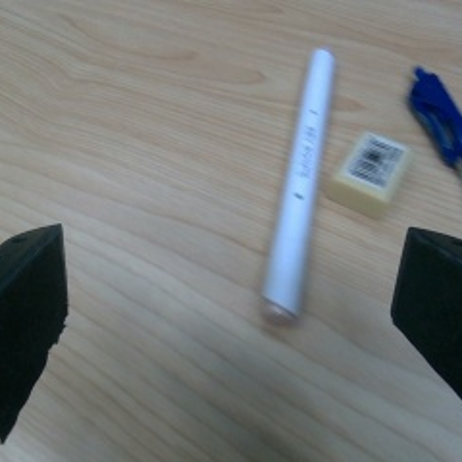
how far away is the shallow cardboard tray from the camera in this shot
not found
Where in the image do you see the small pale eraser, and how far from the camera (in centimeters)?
<368, 172>, 15.9 cm
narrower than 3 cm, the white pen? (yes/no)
yes
